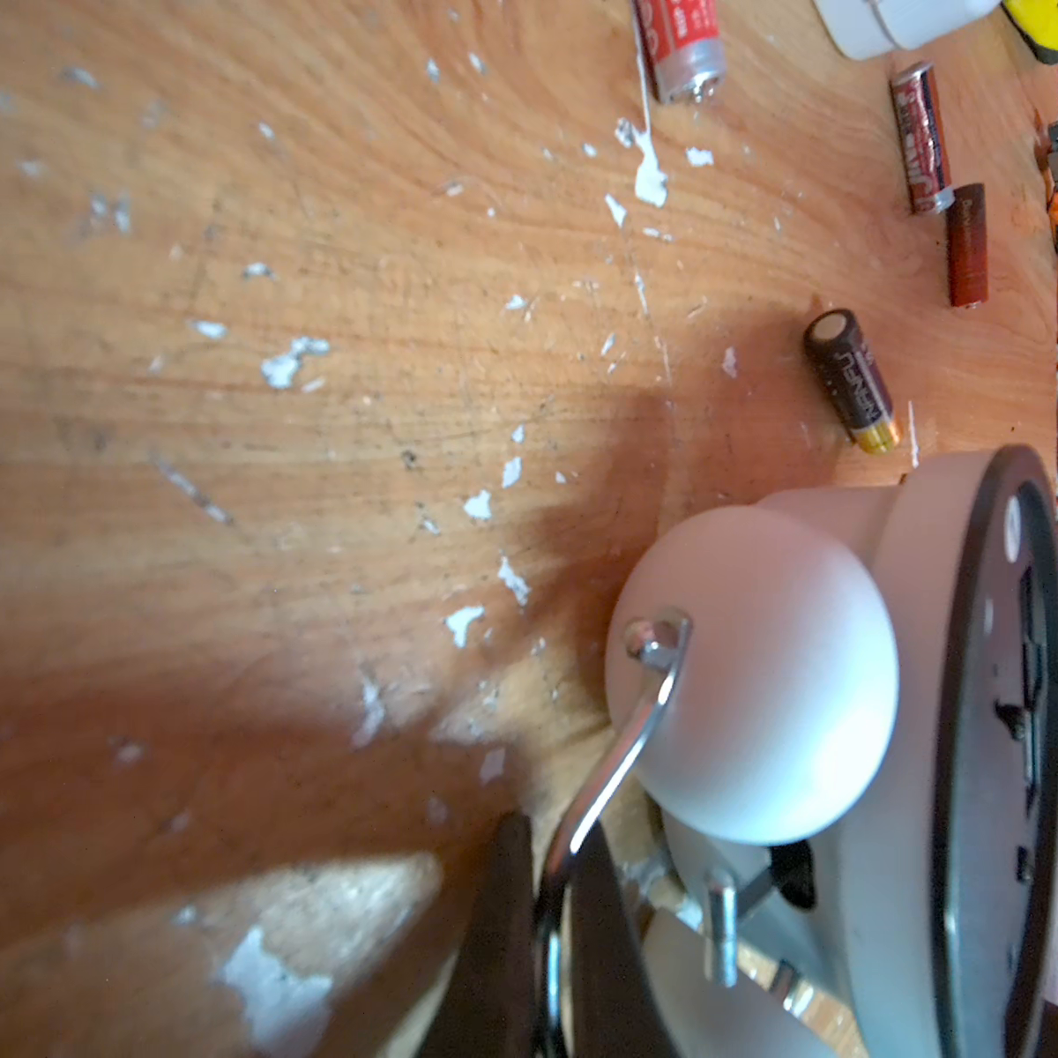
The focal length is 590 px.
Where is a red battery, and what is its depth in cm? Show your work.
Position in the image: (675, 49)
Endpoints: (647, 55), (719, 41)
Span in pixels = √((719 − 647)² + (55 − 41)²) = 73 px
True span ≈ 1.4 cm
Depth = focal length × true span / span in pixels = 590 × 1.4 / 73 = 11.3 cm
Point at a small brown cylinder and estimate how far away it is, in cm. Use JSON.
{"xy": [970, 251], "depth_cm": 26.5}
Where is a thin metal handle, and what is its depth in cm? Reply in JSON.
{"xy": [658, 641], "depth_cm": 8.9}
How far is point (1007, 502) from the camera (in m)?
0.111
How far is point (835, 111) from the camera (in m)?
0.183
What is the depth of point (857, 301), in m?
0.199
